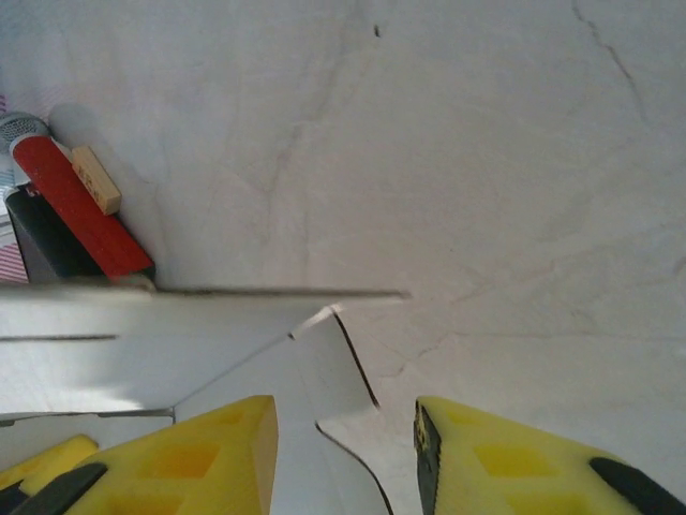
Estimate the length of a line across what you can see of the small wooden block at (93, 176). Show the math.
Real size ≈ 6.7 cm
Endpoints: (74, 148), (116, 210)
Size in the image = √((116 − 74)² + (210 − 148)²) = 75 px
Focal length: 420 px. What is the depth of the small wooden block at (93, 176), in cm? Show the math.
Depth = focal length × real size / size in the image = 420 × 6.7 / 75 = 37.5 cm
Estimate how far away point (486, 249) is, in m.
0.164
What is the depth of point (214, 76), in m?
0.230
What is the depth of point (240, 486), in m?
0.067
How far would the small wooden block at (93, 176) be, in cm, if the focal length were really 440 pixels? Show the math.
Depth = focal length × real size / size in the image = 440 × 6.7 / 75 = 39.3 cm
